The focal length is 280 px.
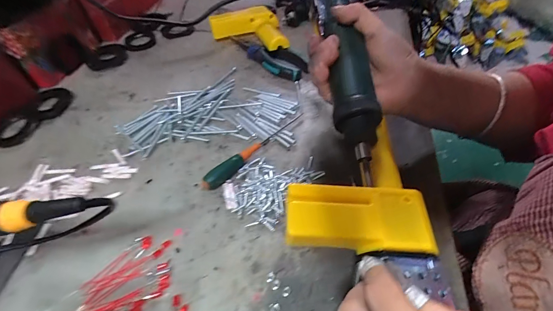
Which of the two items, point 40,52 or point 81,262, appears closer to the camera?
point 81,262

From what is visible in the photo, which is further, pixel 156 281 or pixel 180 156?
pixel 180 156

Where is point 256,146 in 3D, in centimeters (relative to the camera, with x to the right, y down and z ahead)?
(-2.2, -1.0, 31.7)

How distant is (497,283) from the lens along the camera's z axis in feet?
0.801

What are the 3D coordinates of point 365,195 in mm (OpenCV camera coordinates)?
(69, 31, 220)

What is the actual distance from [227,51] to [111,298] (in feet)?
1.211

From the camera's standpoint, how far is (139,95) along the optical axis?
39.3cm

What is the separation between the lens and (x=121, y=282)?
0.774 ft

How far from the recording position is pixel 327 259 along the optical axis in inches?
9.58

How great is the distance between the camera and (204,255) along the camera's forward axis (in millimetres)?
250

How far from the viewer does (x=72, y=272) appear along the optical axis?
0.804 ft

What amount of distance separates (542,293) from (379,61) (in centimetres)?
22.6

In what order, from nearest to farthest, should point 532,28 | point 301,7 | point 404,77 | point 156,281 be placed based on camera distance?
point 156,281
point 404,77
point 301,7
point 532,28

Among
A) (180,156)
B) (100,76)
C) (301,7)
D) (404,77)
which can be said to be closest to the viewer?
(404,77)

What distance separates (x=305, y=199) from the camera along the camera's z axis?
0.217 metres

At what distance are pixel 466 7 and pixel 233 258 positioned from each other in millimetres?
2176

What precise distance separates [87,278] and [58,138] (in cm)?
19.4

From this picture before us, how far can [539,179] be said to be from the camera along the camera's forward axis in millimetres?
239

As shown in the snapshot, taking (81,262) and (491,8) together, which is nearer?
(81,262)

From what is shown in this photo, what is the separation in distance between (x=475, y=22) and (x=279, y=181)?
2162mm

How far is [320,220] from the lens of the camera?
207 mm

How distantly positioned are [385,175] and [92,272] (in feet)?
0.875

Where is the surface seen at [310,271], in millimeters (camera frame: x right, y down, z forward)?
(29, 98, 239)
